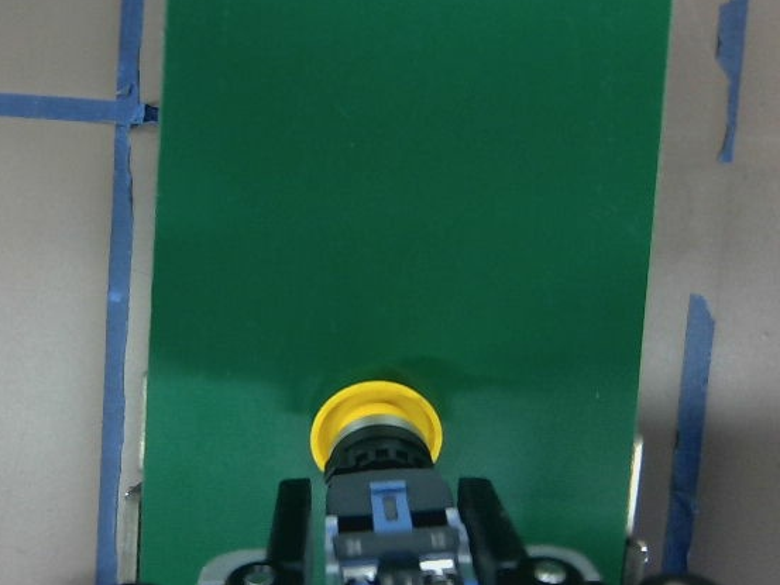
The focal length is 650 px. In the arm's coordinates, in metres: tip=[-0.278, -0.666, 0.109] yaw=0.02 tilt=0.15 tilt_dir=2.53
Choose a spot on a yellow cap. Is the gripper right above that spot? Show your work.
Yellow cap: pixel (371, 398)
Where the gripper would land: (383, 521)
Gap right in the image ≈ -0.005 m
Gap up in the image ≈ 0.024 m
Image right, in the arm's axes = (cos(yaw), sin(yaw)) = (cos(0.02), sin(0.02)) = (1.000, 0.020)
Image up, in the arm's axes = (-sin(yaw), cos(yaw)) = (-0.020, 1.000)
Move = gap right * image right + gap up * image up = -0.005 * (1.000, 0.020) + 0.024 * (-0.020, 1.000) = (-0.005, 0.024) m
Target = tip + move = (-0.278, -0.666) + (-0.005, 0.024) = (-0.283, -0.642) m
Distance to move = sqrt((-0.005)^2 + 0.024^2) = 0.025 m
Lined up (within 0.02 m)? 0.025 >= 0.02, so no
